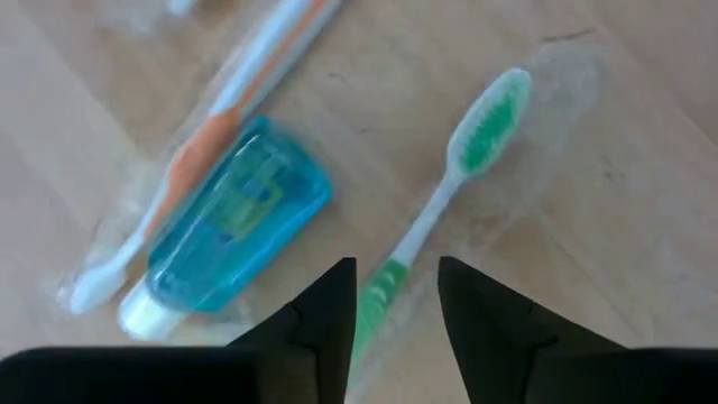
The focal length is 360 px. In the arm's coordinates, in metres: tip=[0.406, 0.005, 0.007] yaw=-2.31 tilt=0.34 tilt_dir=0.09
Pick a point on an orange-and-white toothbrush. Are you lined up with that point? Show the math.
Orange-and-white toothbrush: at (213, 118)
Going straight down, the gripper lands at: (404, 254)
Offset right in the picture ≈ -0.069 m
Offset up in the picture ≈ 0.047 m
Picture right, in the arm's axes = (cos(yaw), sin(yaw)) = (cos(-2.31), sin(-2.31)) = (-0.674, -0.739)
Picture up, in the arm's axes = (-sin(yaw), cos(yaw)) = (0.739, -0.674)
Move = offset right × picture right + offset up × picture up = -0.069 × (-0.674, -0.739) + 0.047 × (0.739, -0.674) = (0.081, 0.019) m
Target = tip + move = (0.406, 0.005) + (0.081, 0.019) = (0.487, 0.024) m
Distance to move = √(0.081² + 0.019²) = 0.083 m
Lined up (within 0.02 m)? 0.083 ≥ 0.02, so no
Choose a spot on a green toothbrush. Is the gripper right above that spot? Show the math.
Green toothbrush: at (450, 192)
Going straight down, the gripper lands at: (404, 254)
Offset right in the picture ≈ 0.015 m
Offset up in the picture ≈ 0.022 m
Picture right, in the arm's axes = (cos(yaw), sin(yaw)) = (cos(-2.31), sin(-2.31)) = (-0.674, -0.739)
Picture up, in the arm's axes = (-sin(yaw), cos(yaw)) = (0.739, -0.674)
Move = offset right × picture right + offset up × picture up = 0.015 × (-0.674, -0.739) + 0.022 × (0.739, -0.674) = (0.006, -0.026) m
Target = tip + move = (0.406, 0.005) + (0.006, -0.026) = (0.412, -0.021) m
Distance to move = √(0.006² + (-0.026)²) = 0.027 m
Lined up (within 0.02 m)? 0.027 ≥ 0.02, so no
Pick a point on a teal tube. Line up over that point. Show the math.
Teal tube: at (230, 219)
Going straight down, the gripper lands at: (404, 254)
Offset right in the picture ≈ -0.058 m
Offset up in the picture ≈ 0.012 m
Picture right, in the arm's axes = (cos(yaw), sin(yaw)) = (cos(-2.31), sin(-2.31)) = (-0.674, -0.739)
Picture up, in the arm's axes = (-sin(yaw), cos(yaw)) = (0.739, -0.674)
Move = offset right × picture right + offset up × picture up = -0.058 × (-0.674, -0.739) + 0.012 × (0.739, -0.674) = (0.048, 0.035) m
Target = tip + move = (0.406, 0.005) + (0.048, 0.035) = (0.454, 0.040) m
Distance to move = √(0.048² + 0.035²) = 0.059 m
Lined up before the move (within 0.02 m)? 0.059 ≥ 0.02, so no
